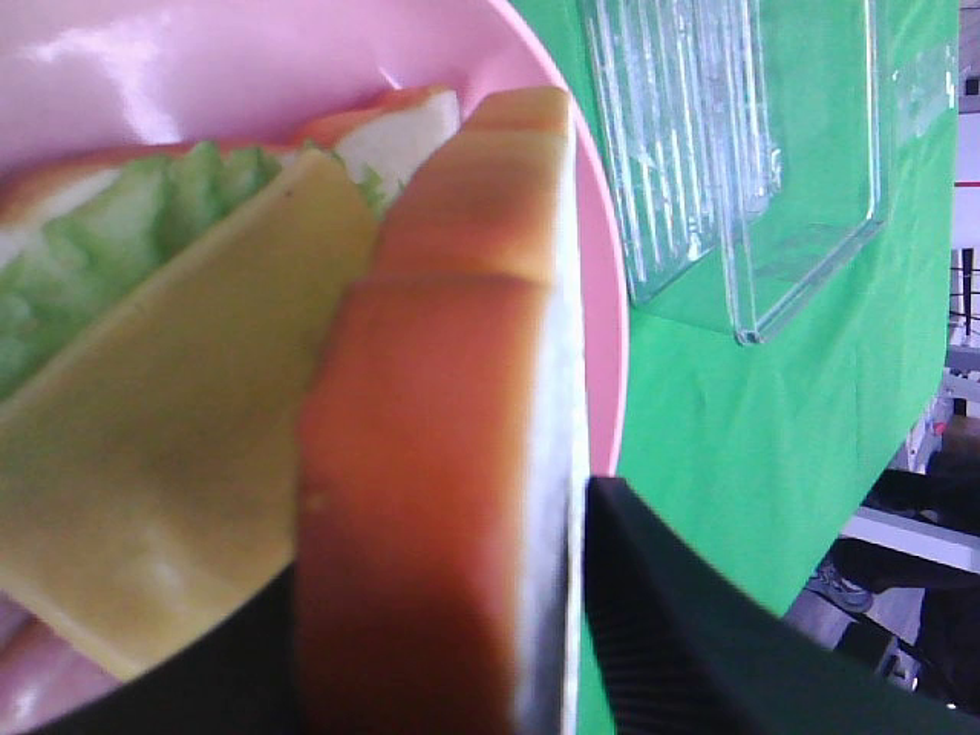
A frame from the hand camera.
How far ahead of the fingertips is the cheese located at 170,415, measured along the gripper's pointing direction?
0.8 cm.

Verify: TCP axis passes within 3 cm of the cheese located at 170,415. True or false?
False.

